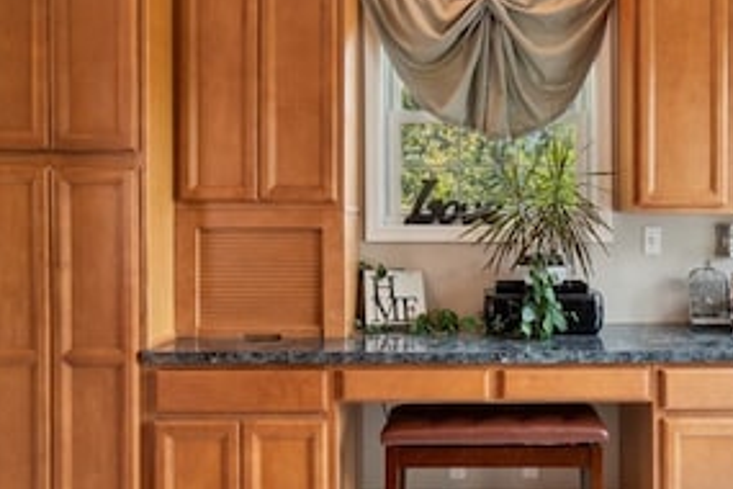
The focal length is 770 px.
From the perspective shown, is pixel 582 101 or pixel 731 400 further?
pixel 582 101

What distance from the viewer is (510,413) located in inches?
113

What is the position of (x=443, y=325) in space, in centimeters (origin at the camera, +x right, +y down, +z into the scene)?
(33, 33, 318)

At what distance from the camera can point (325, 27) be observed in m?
2.97

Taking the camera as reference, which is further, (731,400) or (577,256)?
(577,256)

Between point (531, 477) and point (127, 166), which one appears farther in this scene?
point (531, 477)

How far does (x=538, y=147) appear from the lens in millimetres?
3257

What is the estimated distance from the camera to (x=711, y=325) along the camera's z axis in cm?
312

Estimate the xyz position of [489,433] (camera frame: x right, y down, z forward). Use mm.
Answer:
(446, 661, 2731)

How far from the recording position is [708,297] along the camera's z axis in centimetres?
315

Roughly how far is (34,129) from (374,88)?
130 cm

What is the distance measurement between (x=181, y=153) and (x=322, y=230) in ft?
2.00

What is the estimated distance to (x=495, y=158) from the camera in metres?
3.32

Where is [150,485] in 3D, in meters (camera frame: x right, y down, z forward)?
(-0.73, 0.83, 2.90)

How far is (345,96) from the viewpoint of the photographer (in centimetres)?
302

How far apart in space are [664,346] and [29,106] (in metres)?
2.39

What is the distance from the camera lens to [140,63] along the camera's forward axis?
2.82 m

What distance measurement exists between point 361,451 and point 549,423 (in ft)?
3.24

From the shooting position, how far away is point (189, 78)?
3038 millimetres

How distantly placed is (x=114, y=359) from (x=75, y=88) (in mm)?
945

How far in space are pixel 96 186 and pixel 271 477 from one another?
119 centimetres
